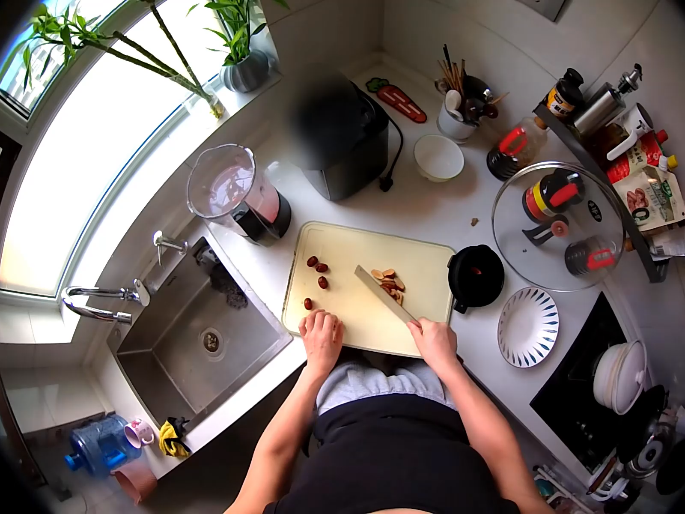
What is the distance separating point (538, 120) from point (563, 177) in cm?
14.8

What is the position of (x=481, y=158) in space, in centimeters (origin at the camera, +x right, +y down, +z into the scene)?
(38.7, -27.6, 62.7)

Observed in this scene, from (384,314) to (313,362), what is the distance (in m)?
0.192

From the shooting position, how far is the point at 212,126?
54.8 cm

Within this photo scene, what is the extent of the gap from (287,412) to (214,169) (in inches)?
24.80

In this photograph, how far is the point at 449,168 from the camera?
0.586m

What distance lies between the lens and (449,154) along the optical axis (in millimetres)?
580

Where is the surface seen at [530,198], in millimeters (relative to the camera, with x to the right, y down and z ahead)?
(510, -159, 574)

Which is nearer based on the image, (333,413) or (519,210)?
(333,413)

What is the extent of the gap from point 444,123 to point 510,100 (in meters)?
0.207

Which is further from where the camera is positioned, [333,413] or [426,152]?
[426,152]

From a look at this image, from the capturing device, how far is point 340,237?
62.2 cm

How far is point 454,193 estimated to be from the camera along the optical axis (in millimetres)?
621

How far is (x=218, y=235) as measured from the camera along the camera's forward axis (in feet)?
2.176

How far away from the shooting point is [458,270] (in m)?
0.540

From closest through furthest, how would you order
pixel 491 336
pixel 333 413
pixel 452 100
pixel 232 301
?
pixel 333 413 < pixel 452 100 < pixel 491 336 < pixel 232 301

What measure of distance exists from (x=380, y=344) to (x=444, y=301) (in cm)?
18.1

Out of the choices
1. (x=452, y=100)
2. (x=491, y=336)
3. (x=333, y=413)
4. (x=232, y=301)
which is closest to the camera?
(x=333, y=413)

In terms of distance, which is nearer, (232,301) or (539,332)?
(539,332)

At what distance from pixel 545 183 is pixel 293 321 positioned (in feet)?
2.371

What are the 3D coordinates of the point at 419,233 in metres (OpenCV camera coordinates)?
(0.184, -0.056, 0.613)

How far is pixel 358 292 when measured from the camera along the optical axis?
0.600 meters

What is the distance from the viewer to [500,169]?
23.30 inches
